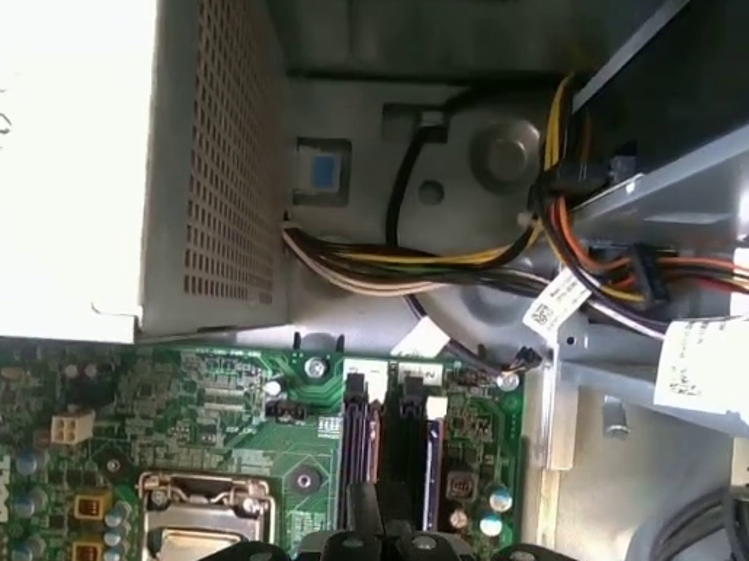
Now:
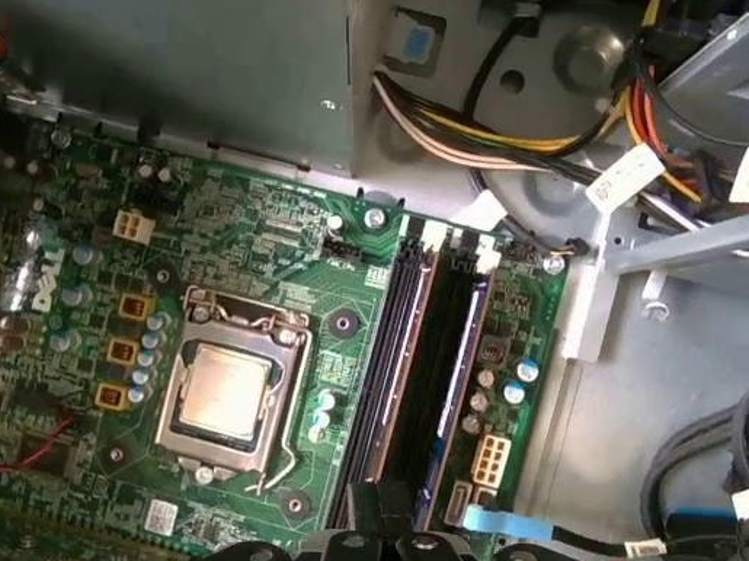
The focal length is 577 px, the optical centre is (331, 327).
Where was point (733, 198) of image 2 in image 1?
[659, 398]
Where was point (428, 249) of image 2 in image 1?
[373, 401]
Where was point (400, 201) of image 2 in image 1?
[339, 339]
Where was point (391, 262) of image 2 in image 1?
[341, 410]
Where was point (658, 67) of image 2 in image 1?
[567, 198]
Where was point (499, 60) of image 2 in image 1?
[412, 177]
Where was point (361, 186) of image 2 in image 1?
[297, 331]
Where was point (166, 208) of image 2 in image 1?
[103, 396]
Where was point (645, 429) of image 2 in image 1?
[636, 518]
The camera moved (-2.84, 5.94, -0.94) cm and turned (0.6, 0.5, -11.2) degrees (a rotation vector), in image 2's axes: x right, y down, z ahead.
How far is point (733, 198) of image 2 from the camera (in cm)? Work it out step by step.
Match in image 1: (659, 398)
Lens distortion: small
Corrected for the turn = (659, 398) rotated by (-0.6, -0.5, 11.2) degrees = (632, 465)
Parallax in y = 465 - 198 = 267 px
Pixels from centre = 465 - 327 = 138 px
Depth = (focal length * move down - pixels from centre * move ahead) / parallax = (577 * 5.94 - 138 * (-0.94)) / 267 = (3427.38 - (-129.72)) / 267 = 3557.1 / 267 = 13.3 cm
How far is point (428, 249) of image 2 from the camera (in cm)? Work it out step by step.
Match in image 1: (373, 401)
Lens distortion: small
Corrected for the turn = (373, 401) rotated by (-0.6, -0.5, 11.2) degrees = (352, 413)
Parallax in y = 413 - 249 = 164 px
Pixels from centre = 413 - 327 = 86 px
Depth = (focal length * move down - pixels from centre * move ahead) / parallax = (577 * 5.94 - 86 * (-0.94)) / 164 = (3427.38 - (-80.84)) / 164 = 3508.22 / 164 = 21.4 cm
